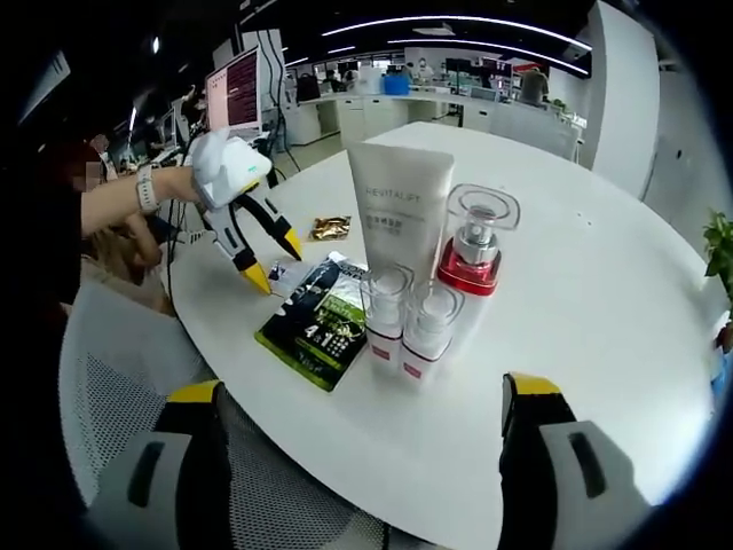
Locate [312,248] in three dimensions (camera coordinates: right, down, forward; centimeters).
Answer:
(-7.9, -4.0, 35.5)

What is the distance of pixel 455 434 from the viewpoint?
6.47 inches

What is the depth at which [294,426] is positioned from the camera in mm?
183

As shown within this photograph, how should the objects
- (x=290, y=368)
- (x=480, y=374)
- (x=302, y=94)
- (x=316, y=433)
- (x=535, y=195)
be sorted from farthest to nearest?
(x=302, y=94) → (x=535, y=195) → (x=290, y=368) → (x=480, y=374) → (x=316, y=433)

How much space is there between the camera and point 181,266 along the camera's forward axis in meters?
0.37

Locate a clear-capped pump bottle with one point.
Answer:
(472,248)

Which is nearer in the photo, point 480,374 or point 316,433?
point 316,433

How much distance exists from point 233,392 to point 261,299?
0.13 meters

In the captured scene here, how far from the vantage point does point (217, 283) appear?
0.33 m

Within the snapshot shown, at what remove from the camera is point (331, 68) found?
3124 mm

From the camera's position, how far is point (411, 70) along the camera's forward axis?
3417 mm

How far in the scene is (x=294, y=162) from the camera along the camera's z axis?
2.66 m

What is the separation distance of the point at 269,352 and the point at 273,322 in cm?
3.9

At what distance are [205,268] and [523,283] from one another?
0.49m

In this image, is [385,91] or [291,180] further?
[385,91]

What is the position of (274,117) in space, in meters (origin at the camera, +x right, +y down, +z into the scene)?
(-1.422, -2.478, 3.019)

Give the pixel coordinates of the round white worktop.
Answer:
(594, 343)

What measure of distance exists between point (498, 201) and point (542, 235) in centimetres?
32.7

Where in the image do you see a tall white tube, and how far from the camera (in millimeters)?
(399, 211), 129 millimeters

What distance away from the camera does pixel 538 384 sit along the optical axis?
76 millimetres
